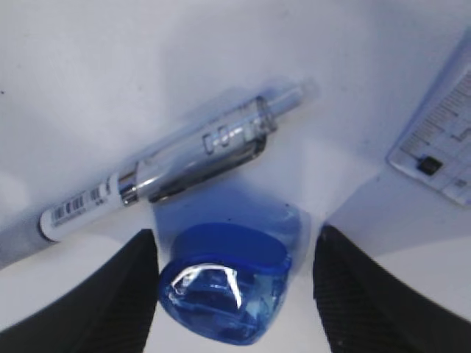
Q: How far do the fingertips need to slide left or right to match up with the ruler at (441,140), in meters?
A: right 0.06
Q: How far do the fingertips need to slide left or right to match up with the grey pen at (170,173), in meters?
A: left 0.02
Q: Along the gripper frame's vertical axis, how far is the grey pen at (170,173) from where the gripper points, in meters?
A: up 0.03
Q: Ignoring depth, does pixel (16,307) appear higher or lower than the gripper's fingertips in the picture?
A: lower
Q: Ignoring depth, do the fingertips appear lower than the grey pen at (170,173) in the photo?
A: yes
